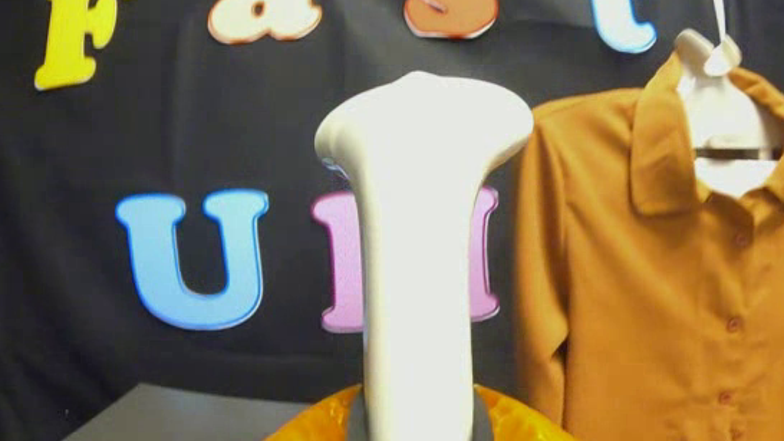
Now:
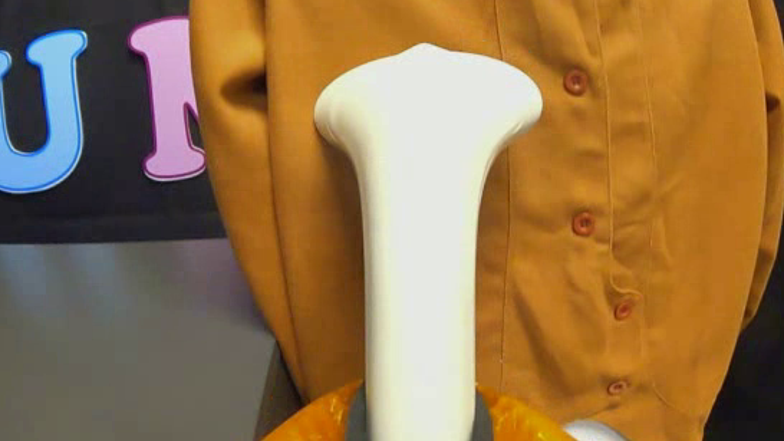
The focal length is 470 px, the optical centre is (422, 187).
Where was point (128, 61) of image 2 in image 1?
[310, 228]
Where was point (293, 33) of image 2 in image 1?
[591, 321]
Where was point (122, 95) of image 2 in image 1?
[299, 254]
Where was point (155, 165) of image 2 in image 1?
[332, 319]
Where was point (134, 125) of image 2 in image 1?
[313, 285]
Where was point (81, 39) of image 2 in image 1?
[262, 201]
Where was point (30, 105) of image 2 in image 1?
[207, 254]
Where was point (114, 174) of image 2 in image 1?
[288, 322]
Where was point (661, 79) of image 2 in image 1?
[779, 311]
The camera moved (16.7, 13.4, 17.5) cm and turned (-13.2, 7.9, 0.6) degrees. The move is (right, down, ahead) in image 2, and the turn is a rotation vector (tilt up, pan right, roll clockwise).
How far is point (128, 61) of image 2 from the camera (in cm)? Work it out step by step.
Same point in image 1: (310, 228)
Lens distortion: too large to triangulate
Depth ≈ 66.6 cm
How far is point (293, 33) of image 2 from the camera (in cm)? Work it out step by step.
Same point in image 1: (591, 321)
Lens distortion: too large to triangulate
Depth ≈ 24.4 cm
